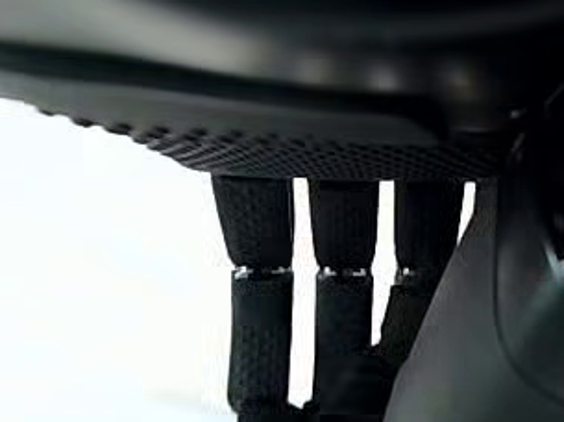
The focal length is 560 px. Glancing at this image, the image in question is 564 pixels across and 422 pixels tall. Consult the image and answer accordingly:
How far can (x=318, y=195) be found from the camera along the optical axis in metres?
0.141

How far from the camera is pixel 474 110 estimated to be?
0.211 ft

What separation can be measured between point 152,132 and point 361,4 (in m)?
0.035

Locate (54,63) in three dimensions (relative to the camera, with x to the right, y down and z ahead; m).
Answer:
(-0.023, -0.015, 0.069)

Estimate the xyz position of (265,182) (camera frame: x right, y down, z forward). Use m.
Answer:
(-0.003, -0.006, 0.130)

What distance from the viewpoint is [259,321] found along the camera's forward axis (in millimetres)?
136

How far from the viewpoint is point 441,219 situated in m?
0.134

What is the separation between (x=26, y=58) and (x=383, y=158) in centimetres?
4.4

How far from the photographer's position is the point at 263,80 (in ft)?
0.216

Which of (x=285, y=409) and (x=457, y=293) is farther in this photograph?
(x=285, y=409)

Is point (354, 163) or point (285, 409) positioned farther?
point (285, 409)

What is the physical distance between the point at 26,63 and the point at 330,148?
0.119 ft

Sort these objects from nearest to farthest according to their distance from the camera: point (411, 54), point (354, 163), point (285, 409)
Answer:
point (411, 54) < point (354, 163) < point (285, 409)

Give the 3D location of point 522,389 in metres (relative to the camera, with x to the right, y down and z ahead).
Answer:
(0.028, 0.021, 0.061)

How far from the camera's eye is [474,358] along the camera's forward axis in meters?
0.065

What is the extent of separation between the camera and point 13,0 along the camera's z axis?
0.064 metres

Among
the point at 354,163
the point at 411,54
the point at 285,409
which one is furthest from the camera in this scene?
the point at 285,409

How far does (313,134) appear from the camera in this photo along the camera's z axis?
7.7 cm

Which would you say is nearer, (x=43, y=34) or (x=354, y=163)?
(x=43, y=34)

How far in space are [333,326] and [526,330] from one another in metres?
0.084

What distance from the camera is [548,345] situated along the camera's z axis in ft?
0.188

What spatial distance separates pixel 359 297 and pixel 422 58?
0.295 ft
